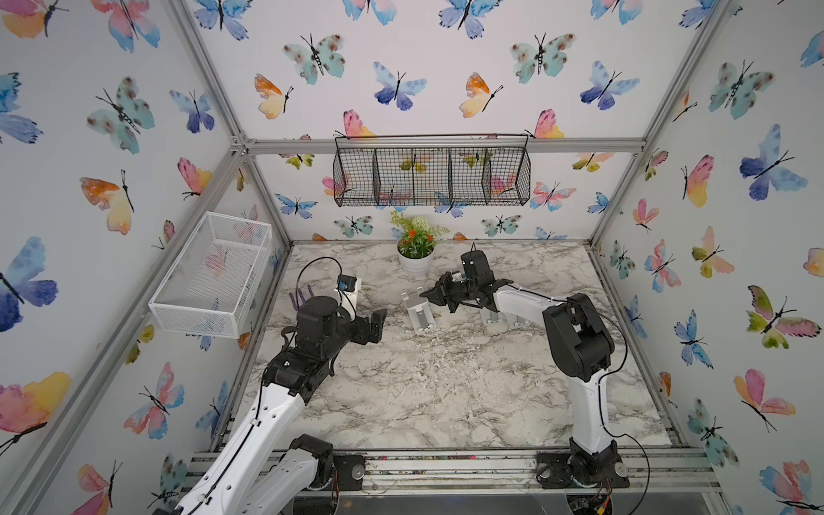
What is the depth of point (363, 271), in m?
1.15
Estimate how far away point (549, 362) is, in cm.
93.1
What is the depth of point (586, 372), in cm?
55.6
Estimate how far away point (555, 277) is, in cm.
113.4
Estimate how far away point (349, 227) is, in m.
1.22
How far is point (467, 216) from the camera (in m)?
1.20
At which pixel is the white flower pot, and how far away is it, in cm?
(412, 268), 108.2 cm
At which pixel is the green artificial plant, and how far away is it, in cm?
(418, 241), 98.3 cm
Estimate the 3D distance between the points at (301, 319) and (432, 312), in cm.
55.3
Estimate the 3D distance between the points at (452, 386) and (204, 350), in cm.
65.7
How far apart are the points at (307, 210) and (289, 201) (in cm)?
6.6
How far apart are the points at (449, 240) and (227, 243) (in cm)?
76.1
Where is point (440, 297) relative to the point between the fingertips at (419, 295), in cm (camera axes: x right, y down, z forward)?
5.6, 0.0, -6.1
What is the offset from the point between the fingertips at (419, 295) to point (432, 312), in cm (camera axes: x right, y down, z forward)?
4.0, 6.0, 10.3
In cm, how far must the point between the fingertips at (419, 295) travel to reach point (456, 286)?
12.8
